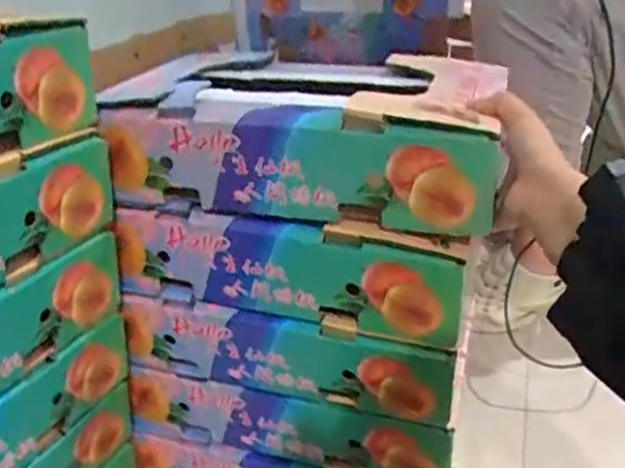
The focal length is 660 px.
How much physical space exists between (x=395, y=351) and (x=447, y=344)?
0.169 feet

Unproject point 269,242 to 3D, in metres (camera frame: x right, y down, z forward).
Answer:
(-0.041, 0.008, 0.624)

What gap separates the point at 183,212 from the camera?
63.8 centimetres

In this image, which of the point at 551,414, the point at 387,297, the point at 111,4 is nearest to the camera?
the point at 387,297

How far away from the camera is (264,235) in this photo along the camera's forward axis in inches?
24.49

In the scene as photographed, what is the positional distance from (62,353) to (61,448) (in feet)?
0.370

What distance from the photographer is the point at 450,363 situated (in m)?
0.613

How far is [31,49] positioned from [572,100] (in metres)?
0.753

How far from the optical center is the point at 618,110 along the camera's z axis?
0.958 meters

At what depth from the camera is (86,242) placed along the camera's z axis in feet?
1.997

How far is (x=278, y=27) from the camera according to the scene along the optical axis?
5.383 ft

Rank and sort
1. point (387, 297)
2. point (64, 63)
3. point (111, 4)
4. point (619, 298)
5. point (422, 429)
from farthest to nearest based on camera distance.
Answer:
1. point (111, 4)
2. point (422, 429)
3. point (387, 297)
4. point (64, 63)
5. point (619, 298)

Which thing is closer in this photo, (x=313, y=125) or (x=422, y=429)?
(x=313, y=125)

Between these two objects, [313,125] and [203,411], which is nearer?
[313,125]

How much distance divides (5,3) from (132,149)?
1.486 meters

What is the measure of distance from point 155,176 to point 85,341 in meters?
0.178

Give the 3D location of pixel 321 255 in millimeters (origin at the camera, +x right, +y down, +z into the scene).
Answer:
(8, 20, 611)

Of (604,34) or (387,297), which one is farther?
(604,34)

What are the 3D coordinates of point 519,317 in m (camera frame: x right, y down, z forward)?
(0.360, 0.145, 1.138)

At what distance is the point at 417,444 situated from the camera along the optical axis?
67.6cm

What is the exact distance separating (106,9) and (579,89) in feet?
4.370

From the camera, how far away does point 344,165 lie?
0.571m

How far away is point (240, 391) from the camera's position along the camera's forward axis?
714 millimetres
